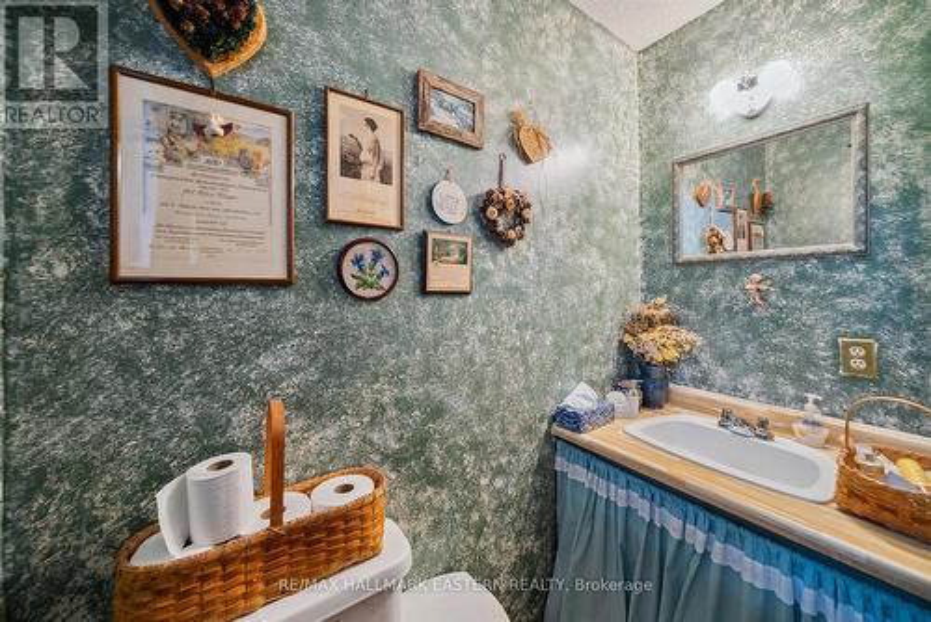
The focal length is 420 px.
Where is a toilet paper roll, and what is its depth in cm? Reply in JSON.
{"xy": [207, 503], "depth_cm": 50.5}
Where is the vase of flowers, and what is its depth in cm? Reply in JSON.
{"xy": [656, 347], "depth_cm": 108.2}
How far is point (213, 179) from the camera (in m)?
0.612
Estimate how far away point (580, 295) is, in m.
1.084
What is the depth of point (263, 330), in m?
0.650
